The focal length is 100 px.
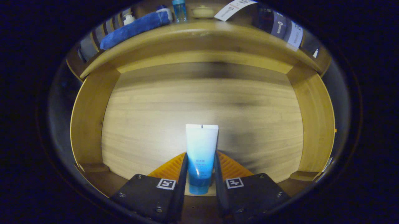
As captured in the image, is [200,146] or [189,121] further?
[189,121]

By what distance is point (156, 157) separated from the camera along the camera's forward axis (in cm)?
14.7

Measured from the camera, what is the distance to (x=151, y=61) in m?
0.19

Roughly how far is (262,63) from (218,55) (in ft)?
0.38

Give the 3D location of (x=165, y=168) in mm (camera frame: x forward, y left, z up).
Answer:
(95, 40, -68)

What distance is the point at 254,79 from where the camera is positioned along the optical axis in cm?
19.4

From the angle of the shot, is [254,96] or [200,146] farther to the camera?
[254,96]

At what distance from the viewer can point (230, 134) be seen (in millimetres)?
161

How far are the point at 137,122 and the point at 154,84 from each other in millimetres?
99

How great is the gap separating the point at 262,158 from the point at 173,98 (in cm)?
20.9

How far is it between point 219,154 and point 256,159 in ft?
0.26

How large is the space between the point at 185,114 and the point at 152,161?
11.2 cm

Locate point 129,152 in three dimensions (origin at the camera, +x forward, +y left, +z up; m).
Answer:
(0.148, 0.137, -0.079)

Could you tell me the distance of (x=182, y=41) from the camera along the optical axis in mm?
140

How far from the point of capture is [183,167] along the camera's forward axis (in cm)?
10.4

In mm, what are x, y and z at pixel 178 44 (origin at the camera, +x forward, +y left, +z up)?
(152, 45, 163)

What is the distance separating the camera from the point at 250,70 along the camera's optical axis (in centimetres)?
20.3

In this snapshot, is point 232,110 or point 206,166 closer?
point 206,166

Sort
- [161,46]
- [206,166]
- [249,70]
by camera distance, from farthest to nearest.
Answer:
[249,70]
[161,46]
[206,166]

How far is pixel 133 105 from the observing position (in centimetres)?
17.7

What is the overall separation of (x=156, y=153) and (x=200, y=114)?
10.9cm

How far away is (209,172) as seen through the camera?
4.82 inches

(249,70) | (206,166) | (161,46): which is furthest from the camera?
(249,70)
